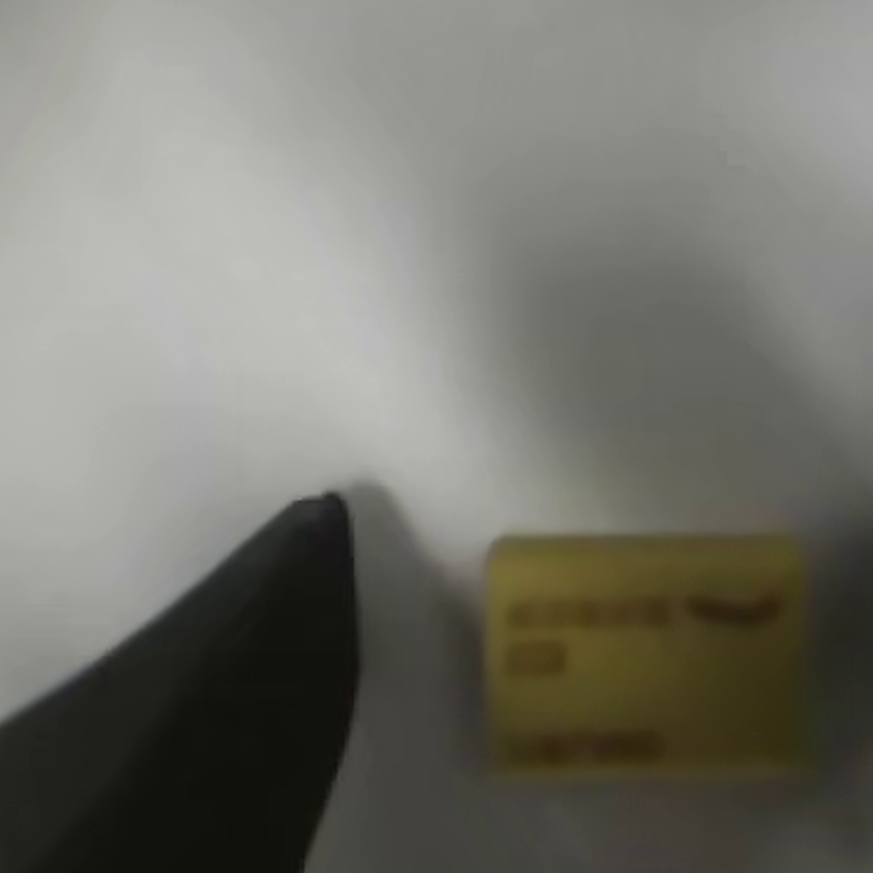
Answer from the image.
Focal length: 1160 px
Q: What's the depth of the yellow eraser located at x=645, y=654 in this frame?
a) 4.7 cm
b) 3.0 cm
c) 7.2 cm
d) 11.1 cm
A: d) 11.1 cm
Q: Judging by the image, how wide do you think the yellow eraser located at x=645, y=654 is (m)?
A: 0.022 m
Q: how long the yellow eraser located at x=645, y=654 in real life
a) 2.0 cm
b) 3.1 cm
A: b) 3.1 cm
